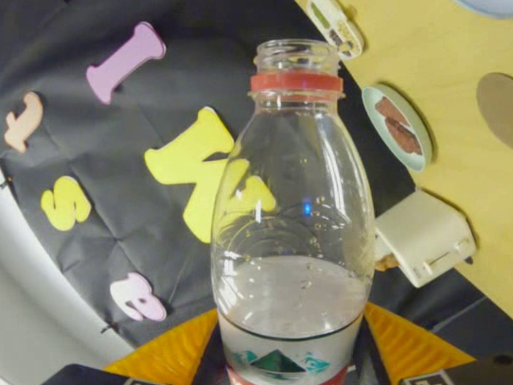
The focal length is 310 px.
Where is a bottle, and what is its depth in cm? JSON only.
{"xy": [291, 253], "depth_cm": 8.9}
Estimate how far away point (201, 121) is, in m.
0.780
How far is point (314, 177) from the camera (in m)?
0.091
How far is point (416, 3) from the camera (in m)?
0.260
